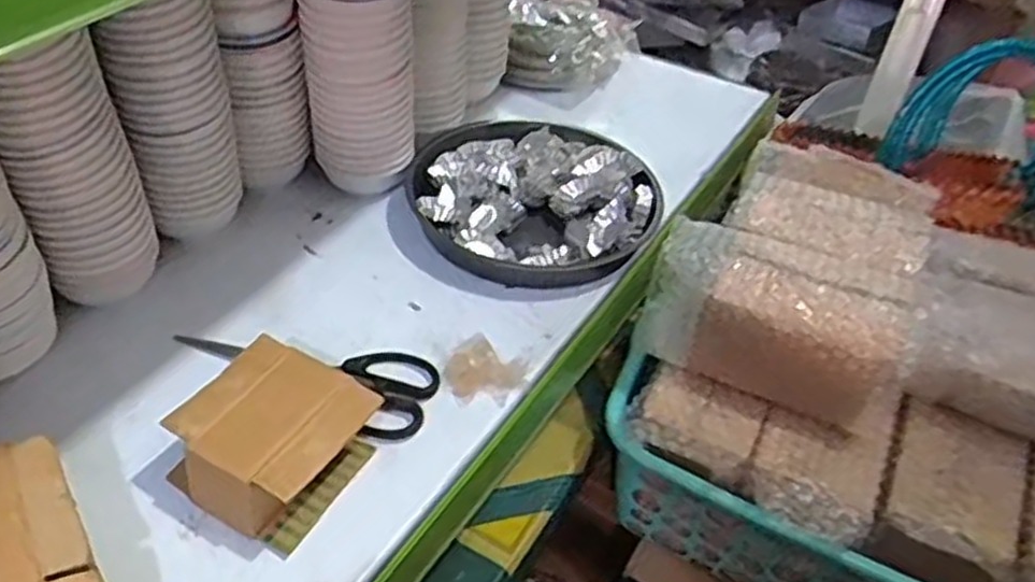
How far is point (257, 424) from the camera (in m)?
0.494
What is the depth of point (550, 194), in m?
0.707
